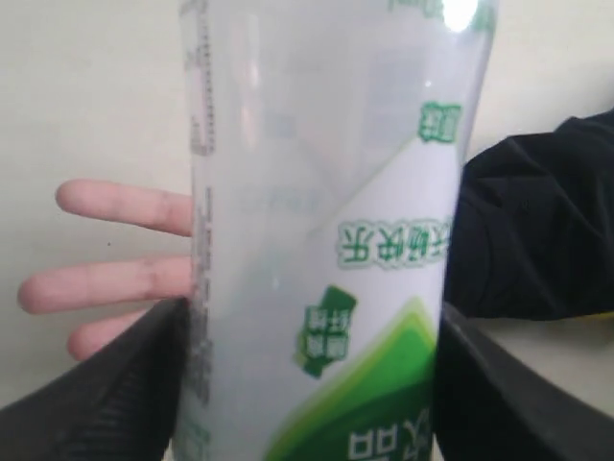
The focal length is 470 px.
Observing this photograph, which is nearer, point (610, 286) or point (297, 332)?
point (297, 332)

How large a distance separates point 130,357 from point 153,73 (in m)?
0.294

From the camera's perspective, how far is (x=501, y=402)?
0.077 metres

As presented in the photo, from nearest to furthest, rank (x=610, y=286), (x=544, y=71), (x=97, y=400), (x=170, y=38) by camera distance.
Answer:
1. (x=97, y=400)
2. (x=610, y=286)
3. (x=170, y=38)
4. (x=544, y=71)

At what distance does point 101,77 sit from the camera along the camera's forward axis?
327mm

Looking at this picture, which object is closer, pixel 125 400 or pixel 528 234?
pixel 125 400

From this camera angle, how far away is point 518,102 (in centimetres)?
46.0

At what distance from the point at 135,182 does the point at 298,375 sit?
0.259 metres

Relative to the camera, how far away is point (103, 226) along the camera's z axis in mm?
296

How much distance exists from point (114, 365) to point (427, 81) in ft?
0.237

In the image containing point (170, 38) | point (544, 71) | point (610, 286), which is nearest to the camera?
point (610, 286)

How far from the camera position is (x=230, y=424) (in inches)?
3.42

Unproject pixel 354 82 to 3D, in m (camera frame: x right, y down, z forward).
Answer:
(0.008, -0.020, 0.076)

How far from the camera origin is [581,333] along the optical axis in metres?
0.393

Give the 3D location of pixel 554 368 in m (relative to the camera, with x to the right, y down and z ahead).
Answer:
(0.195, 0.124, 0.373)

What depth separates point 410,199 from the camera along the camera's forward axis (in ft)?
0.271

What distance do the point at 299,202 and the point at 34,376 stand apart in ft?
0.821

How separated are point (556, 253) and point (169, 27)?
12.49 inches

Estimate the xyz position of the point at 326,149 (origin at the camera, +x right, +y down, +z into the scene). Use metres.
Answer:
(0.004, -0.010, 0.079)

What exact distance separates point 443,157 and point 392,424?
0.049m

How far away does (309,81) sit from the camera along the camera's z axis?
3.02 inches

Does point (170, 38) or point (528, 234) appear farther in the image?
point (170, 38)

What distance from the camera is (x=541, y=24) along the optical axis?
0.510m
